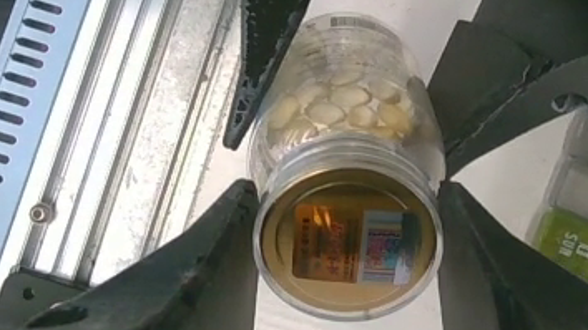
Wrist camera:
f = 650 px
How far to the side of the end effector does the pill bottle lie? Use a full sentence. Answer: The left/right displacement of the pill bottle relative to the tool tip is 1mm left.
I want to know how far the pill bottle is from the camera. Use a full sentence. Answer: The image puts the pill bottle at a depth of 134mm.
